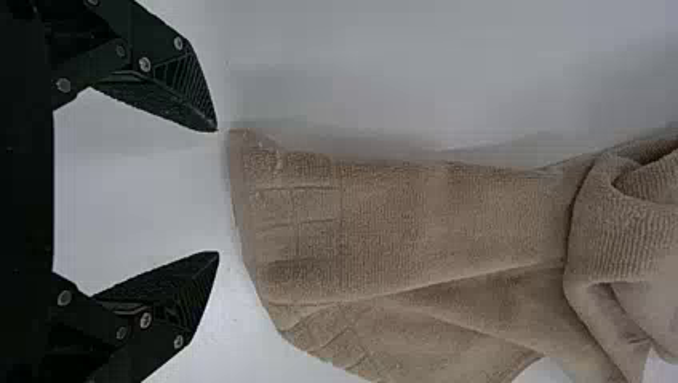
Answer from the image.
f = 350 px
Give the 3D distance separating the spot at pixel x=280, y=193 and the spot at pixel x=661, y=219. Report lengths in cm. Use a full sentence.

As the crow flies, the spot at pixel x=280, y=193 to the spot at pixel x=661, y=219 is 22.5 cm.

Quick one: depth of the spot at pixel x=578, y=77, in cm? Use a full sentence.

Judging by eye, the spot at pixel x=578, y=77 is 22.7 cm from the camera.

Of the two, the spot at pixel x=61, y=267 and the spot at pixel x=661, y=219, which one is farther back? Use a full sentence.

Seen from the camera, of the spot at pixel x=61, y=267 and the spot at pixel x=661, y=219 the further one is the spot at pixel x=61, y=267.

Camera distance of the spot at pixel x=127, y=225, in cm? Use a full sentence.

The picture puts the spot at pixel x=127, y=225 at a depth of 23.4 cm.

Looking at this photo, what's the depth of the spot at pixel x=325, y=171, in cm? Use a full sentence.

The picture puts the spot at pixel x=325, y=171 at a depth of 22.6 cm.

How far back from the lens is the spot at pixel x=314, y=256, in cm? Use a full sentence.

Relative to the camera, the spot at pixel x=314, y=256 sits at a depth of 24.8 cm.

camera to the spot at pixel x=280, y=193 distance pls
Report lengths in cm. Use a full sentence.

Along the camera's viewing axis, the spot at pixel x=280, y=193 is 22.9 cm out.

